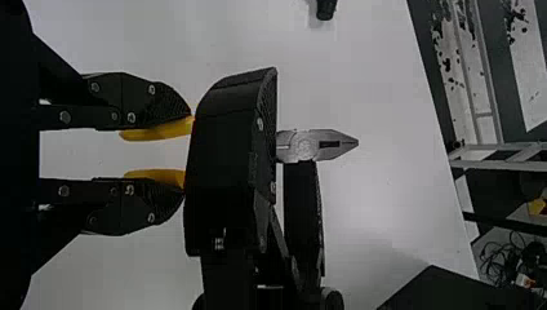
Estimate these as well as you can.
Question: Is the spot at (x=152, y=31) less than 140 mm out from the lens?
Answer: No.

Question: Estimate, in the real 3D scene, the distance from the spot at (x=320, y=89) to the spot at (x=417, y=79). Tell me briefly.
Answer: Roughly 184 mm.

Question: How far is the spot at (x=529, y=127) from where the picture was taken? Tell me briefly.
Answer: About 1925 mm from the camera.

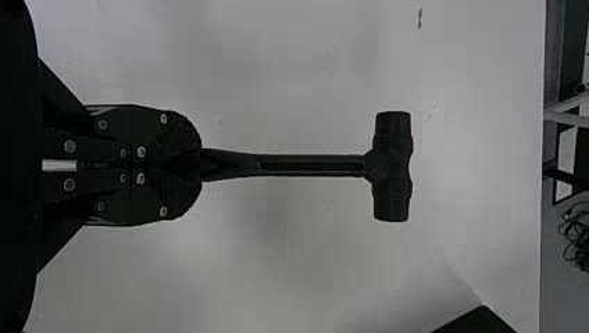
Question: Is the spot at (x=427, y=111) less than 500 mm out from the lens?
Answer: Yes.

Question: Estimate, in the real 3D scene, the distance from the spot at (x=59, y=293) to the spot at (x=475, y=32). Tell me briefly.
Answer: Roughly 469 mm.

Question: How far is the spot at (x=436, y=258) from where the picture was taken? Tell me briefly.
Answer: About 392 mm from the camera.

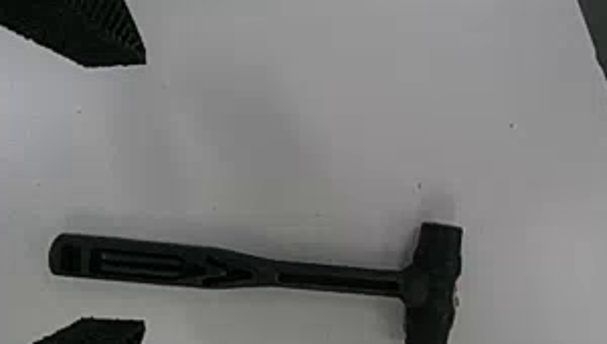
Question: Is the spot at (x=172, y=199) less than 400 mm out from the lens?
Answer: Yes.

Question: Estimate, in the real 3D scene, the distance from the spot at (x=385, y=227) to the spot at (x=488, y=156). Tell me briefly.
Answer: Roughly 73 mm.

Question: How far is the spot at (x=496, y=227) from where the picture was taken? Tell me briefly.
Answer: About 252 mm from the camera.

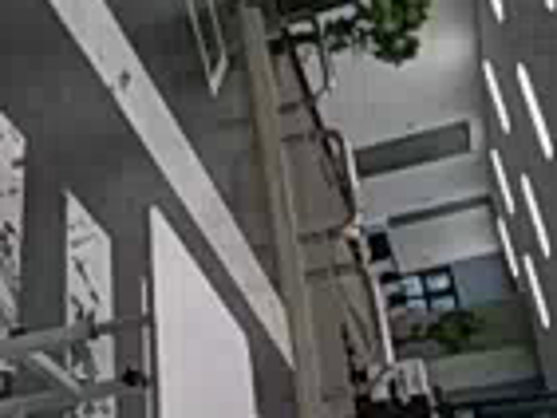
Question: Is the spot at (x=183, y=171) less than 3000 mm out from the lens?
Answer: No.

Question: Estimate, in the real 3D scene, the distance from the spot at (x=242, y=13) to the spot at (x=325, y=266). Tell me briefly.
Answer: Roughly 2549 mm.

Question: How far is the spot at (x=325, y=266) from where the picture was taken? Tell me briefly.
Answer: About 7802 mm from the camera.

